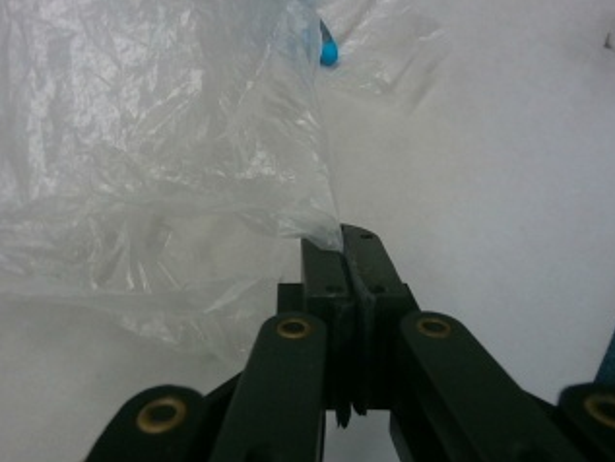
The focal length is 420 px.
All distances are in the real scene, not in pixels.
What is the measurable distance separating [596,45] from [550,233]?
99 mm

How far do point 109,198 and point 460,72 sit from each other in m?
0.15

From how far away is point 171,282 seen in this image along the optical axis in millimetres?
127

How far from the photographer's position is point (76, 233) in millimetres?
136

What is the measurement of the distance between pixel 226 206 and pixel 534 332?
11.0 centimetres

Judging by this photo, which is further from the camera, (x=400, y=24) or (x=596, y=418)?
(x=400, y=24)

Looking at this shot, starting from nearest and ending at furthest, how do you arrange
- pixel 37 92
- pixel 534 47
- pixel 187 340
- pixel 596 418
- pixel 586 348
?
pixel 596 418 → pixel 187 340 → pixel 586 348 → pixel 37 92 → pixel 534 47

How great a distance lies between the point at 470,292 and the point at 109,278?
115mm

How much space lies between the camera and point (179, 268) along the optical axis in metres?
0.13

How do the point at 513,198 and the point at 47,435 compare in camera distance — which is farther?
the point at 513,198

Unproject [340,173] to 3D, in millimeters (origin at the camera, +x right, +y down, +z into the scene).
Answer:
(12, -21, 153)

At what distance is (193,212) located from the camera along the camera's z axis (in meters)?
0.14

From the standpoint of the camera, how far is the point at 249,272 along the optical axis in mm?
130

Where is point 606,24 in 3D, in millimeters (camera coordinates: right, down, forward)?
(134, -93, 189)

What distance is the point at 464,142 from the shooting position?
0.531 feet

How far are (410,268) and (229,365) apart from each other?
0.07 metres

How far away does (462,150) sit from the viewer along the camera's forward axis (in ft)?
0.53

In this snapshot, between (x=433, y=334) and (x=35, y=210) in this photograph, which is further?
(x=35, y=210)

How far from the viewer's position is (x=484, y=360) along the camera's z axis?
6.2 centimetres

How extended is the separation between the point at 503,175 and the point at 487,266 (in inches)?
1.48

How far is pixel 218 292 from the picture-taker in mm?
124

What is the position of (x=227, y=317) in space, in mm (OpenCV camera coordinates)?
(-22, 24, 117)

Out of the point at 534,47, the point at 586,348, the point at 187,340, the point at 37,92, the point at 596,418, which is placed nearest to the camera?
the point at 596,418
